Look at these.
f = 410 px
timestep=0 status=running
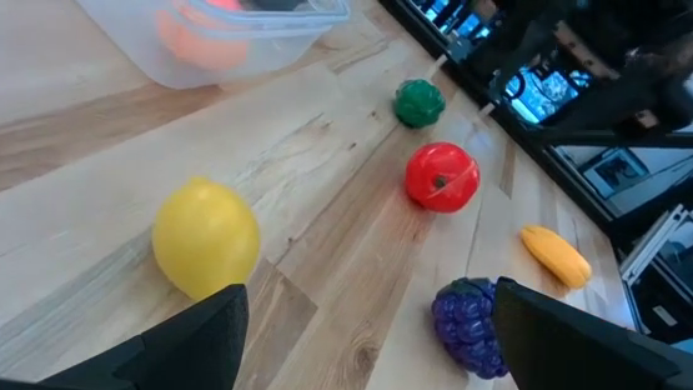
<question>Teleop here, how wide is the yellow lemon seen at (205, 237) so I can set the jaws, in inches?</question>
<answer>About 1.7 in.</answer>
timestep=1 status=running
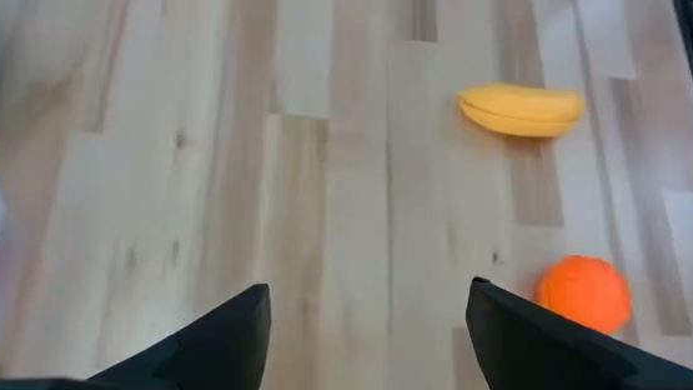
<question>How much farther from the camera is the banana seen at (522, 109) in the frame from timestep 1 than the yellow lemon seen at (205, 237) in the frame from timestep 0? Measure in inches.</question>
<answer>5.2 in.</answer>
